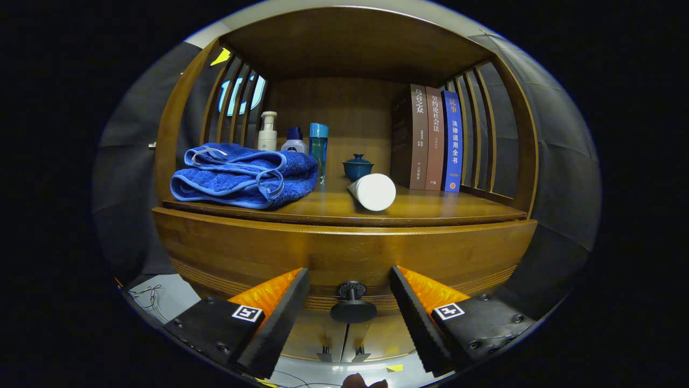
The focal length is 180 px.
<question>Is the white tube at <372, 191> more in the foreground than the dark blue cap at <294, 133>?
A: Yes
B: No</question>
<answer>A</answer>
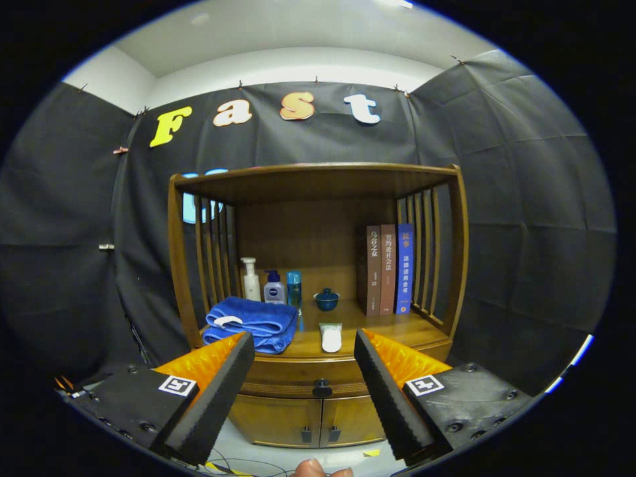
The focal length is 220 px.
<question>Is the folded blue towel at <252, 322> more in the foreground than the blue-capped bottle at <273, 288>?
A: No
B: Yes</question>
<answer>B</answer>
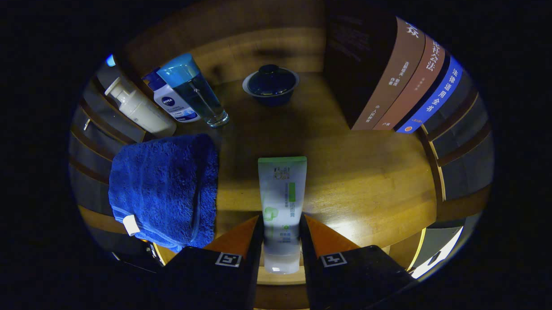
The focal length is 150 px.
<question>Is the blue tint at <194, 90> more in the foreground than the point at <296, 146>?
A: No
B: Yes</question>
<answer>B</answer>
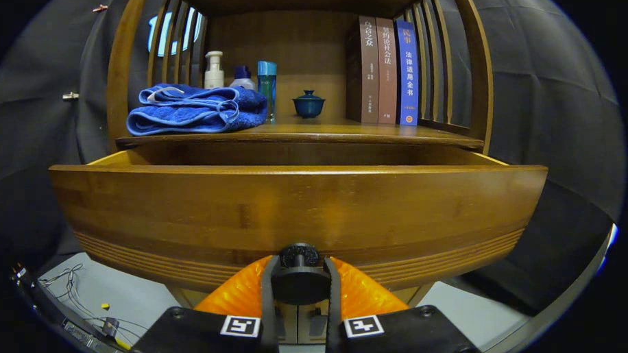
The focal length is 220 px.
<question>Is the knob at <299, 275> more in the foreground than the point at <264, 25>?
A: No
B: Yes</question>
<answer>B</answer>
